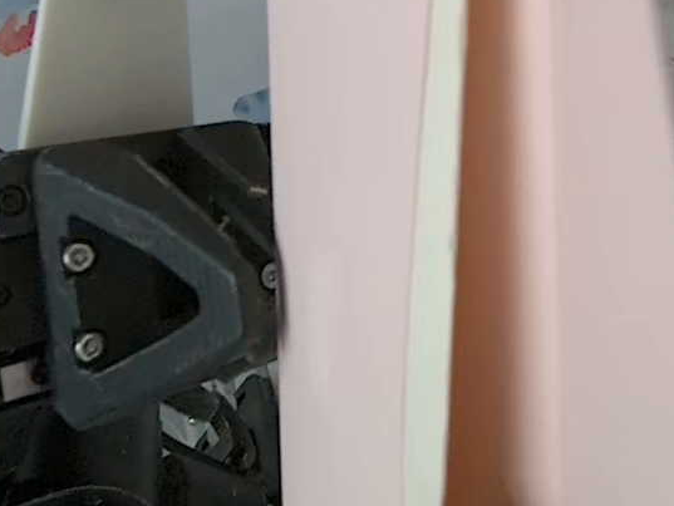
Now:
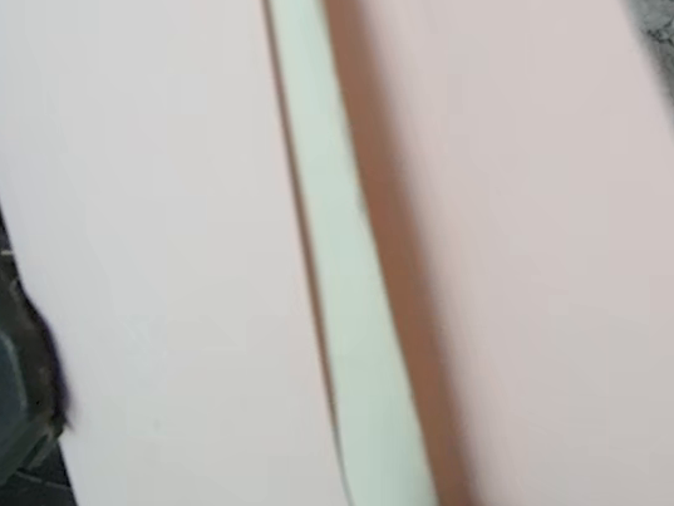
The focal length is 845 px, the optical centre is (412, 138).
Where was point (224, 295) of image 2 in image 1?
moved
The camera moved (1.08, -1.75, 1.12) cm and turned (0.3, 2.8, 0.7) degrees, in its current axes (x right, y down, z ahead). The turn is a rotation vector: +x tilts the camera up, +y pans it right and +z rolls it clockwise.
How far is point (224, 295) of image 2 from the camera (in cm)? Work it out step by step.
In image 1: it moved, so can't triangulate
Depth by eye: about 10.7 cm
